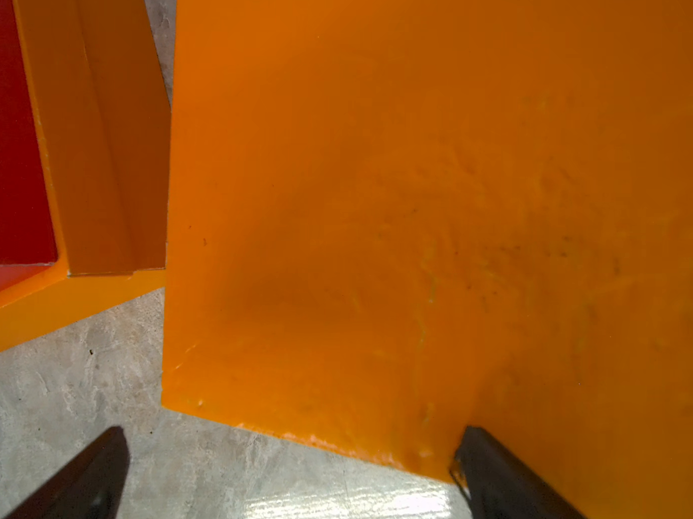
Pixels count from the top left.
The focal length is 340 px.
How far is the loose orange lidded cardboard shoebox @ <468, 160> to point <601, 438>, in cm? 8.0 centimeters
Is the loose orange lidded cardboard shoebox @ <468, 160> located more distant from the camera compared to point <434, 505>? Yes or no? No
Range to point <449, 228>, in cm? 10.9 centimeters
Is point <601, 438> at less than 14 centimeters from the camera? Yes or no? Yes
